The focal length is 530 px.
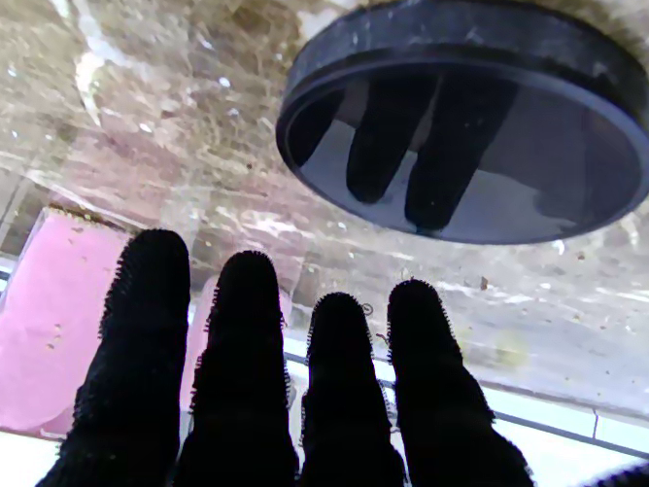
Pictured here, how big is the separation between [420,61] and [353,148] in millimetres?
32

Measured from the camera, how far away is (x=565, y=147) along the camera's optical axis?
0.103 meters

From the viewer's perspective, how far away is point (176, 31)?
4.77 inches

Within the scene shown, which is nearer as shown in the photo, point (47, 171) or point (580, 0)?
point (580, 0)

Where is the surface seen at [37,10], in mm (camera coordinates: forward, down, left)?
(127, -56, 69)

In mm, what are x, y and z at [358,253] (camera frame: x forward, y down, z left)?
(238, 4, -16)

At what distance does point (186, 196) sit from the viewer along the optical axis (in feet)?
0.733

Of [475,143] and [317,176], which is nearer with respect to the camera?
[475,143]

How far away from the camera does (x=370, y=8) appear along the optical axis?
99 millimetres

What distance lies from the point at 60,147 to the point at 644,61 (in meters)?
0.194

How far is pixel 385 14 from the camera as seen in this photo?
0.318ft

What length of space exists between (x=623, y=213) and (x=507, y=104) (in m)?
0.047

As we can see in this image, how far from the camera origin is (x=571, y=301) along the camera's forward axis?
0.234 m

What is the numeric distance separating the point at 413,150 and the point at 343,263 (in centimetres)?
14.9

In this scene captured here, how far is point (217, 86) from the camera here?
0.139 meters

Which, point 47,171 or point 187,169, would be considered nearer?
point 187,169

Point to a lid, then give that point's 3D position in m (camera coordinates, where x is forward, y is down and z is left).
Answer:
[470, 120], at (0.101, -0.024, -0.029)

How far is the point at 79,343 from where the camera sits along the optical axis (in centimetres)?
27.6
